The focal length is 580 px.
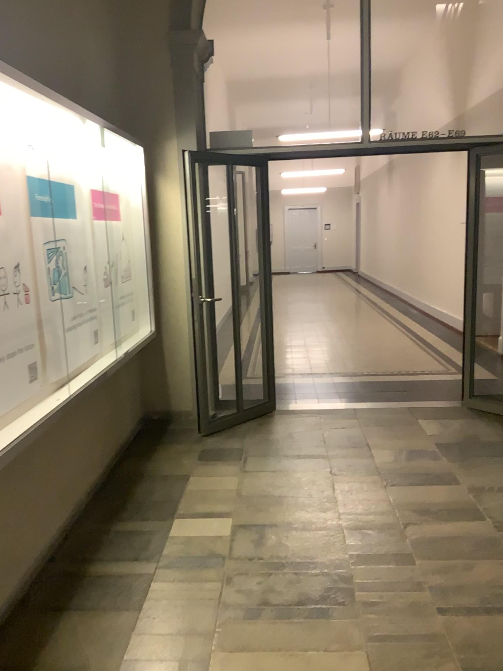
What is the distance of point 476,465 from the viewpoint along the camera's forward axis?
3.72 meters

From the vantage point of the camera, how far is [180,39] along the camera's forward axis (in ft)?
14.2

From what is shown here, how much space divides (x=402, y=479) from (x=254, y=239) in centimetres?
224

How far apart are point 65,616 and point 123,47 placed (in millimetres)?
3866

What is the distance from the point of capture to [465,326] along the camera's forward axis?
4760 millimetres

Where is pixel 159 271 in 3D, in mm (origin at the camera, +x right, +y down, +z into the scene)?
(-754, -520, 4745)

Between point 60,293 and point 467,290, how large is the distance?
3.23 m

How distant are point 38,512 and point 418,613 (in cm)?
176

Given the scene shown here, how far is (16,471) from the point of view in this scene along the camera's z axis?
2528mm

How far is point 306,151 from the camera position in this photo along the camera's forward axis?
4.77 metres

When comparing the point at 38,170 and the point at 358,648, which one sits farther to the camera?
the point at 38,170

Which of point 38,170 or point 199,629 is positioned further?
point 38,170

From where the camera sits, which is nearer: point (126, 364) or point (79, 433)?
point (79, 433)

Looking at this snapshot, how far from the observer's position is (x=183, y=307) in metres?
4.48

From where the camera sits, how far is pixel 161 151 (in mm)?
4555

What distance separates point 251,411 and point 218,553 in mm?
2111

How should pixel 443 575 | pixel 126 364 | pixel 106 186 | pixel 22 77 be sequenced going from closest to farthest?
pixel 22 77 < pixel 443 575 < pixel 106 186 < pixel 126 364

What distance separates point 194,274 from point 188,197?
555mm

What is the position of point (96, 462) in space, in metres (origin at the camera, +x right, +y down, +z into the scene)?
(-0.97, 0.79, 3.64)

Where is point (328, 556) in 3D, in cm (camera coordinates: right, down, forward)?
(37, 105, 279)

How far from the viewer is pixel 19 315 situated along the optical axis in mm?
2535

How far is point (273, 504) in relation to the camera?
3.33 metres

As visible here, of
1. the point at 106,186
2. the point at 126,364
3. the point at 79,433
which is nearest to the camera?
the point at 79,433
